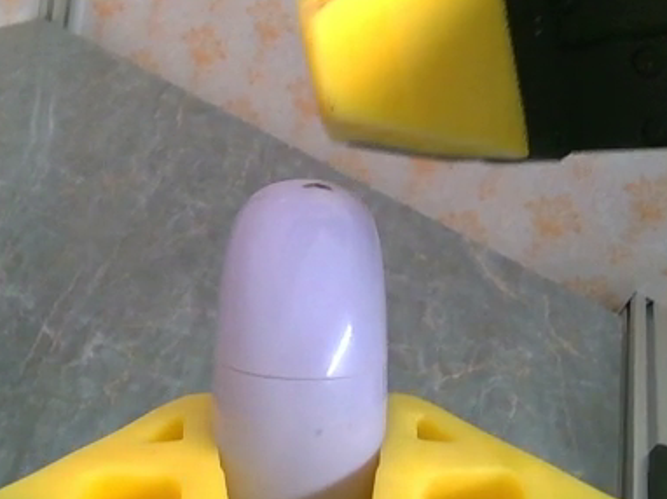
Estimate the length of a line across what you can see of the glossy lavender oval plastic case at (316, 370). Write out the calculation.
True size: about 1.9 cm
Edge pixels: (215, 370), (386, 370)
Size in the image = 386 - 215 = 171 px
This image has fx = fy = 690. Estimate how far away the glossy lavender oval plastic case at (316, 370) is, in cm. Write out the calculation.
Depth = focal length * true size / size in the image = 690 * 1.9 / 171 = 7.7 cm
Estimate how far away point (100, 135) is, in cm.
62.8
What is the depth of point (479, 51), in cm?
12.9
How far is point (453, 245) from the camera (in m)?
0.653
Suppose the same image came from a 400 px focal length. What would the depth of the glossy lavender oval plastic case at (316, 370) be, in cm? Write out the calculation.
Depth = focal length * true size / size in the image = 400 * 1.9 / 171 = 4.4 cm
